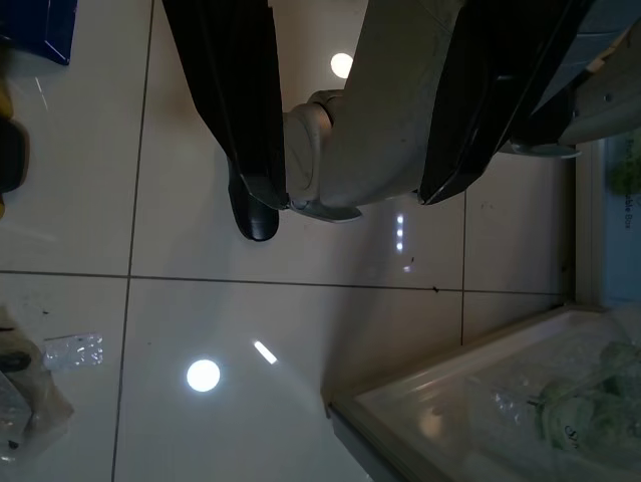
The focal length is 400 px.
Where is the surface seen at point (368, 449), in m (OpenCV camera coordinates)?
(0.058, 0.253, 0.475)

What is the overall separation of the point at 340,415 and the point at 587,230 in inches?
24.12

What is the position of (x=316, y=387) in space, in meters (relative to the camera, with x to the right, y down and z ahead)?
(-0.006, 0.230, 0.621)

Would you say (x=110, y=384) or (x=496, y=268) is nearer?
(x=110, y=384)

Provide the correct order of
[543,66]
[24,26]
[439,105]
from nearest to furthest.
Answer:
[543,66]
[439,105]
[24,26]

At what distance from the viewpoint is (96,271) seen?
0.531 meters

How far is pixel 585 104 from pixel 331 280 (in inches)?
16.66

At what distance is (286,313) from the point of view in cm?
61.3

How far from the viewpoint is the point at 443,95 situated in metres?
0.092

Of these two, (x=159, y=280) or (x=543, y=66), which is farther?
(x=159, y=280)

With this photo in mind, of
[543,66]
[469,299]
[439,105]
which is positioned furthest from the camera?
[469,299]

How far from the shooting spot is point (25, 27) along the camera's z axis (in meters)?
0.477

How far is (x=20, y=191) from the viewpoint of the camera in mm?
506

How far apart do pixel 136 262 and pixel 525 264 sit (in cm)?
72.2

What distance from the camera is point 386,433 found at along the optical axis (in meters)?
0.484

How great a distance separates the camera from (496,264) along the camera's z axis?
30.86 inches

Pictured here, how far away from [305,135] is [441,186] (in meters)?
0.224

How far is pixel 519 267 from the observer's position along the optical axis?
0.803 m

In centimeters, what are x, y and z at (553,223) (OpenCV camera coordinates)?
(49.3, -3.7, 83.6)

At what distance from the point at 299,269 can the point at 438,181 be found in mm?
535

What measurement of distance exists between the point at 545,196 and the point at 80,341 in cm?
87.9

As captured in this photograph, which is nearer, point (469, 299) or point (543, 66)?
point (543, 66)

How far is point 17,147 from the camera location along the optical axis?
48.9 centimetres
